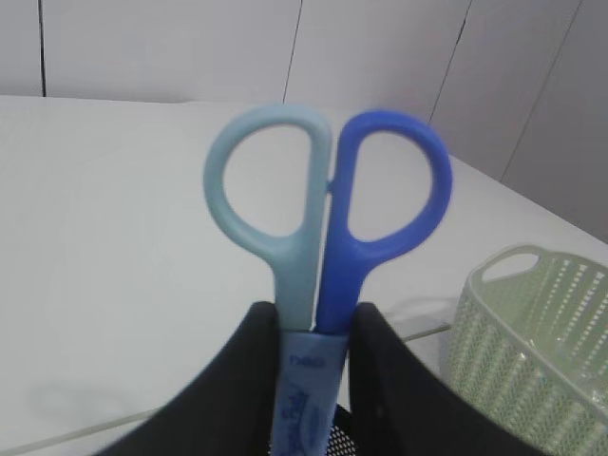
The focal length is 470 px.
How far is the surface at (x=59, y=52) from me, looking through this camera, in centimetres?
69.1 centimetres
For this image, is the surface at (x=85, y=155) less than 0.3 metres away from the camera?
no
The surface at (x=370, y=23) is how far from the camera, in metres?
0.913 metres
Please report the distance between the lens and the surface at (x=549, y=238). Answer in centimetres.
61.9 centimetres
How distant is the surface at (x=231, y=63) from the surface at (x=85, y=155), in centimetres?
36.2 centimetres
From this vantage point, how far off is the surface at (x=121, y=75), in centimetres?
74.8 centimetres
